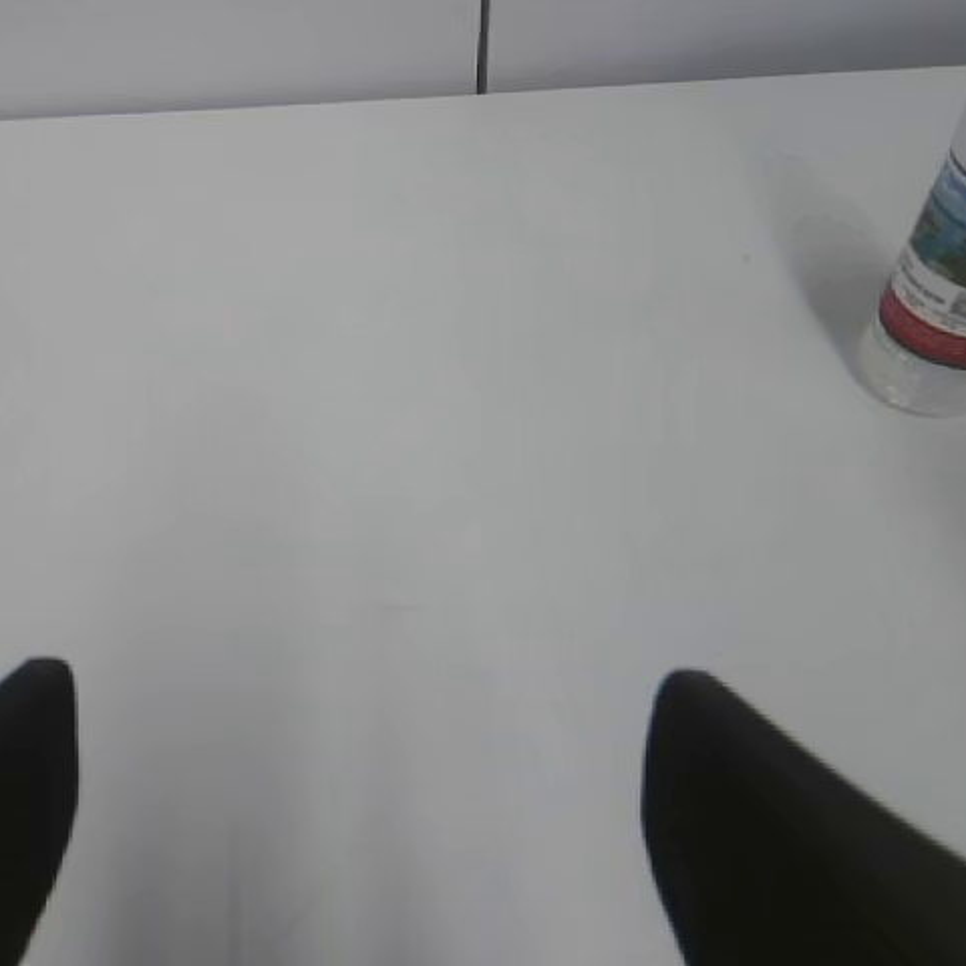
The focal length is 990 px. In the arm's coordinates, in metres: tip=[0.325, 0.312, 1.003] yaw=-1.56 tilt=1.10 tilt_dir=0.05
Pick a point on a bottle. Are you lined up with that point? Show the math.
Bottle: pixel (946, 282)
Going straight down, the gripper lands: below the picture
Offset right in the picture ≈ 0.225 m
Offset up in the picture ≈ 0.270 m
Picture right, in the arm's axes = (cos(yaw), sin(yaw)) = (cos(-1.56), sin(-1.56)) = (0.011, -1.000)
Picture up, in the arm's axes = (-sin(yaw), cos(yaw)) = (1.000, 0.011)
Move = offset right · picture right + offset up · picture up = 0.225 · (0.011, -1.000) + 0.270 · (1.000, 0.011) = (0.272, -0.222) m
New position = tip + move = (0.325, 0.312) + (0.272, -0.222) = (0.597, 0.090) m
Distance to move = √(0.272² + (-0.222)²) = 0.351 m
Lined up (within 0.02 m)? 0.351 ≥ 0.02, so no
